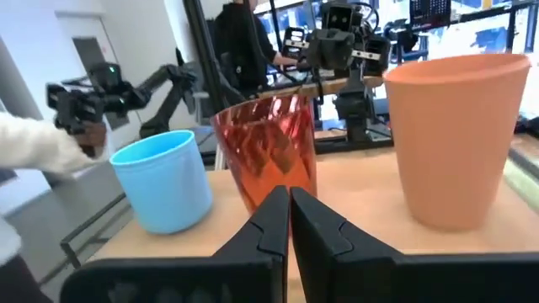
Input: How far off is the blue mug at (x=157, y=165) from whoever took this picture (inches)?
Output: 9.9
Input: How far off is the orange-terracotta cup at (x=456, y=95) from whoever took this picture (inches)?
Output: 6.3
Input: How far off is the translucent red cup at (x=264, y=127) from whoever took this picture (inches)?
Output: 8.1
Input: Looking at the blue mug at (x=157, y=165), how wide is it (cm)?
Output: 7.9
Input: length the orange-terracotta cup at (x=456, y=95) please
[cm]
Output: 13.5
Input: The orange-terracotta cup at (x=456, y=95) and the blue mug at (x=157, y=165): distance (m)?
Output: 0.236
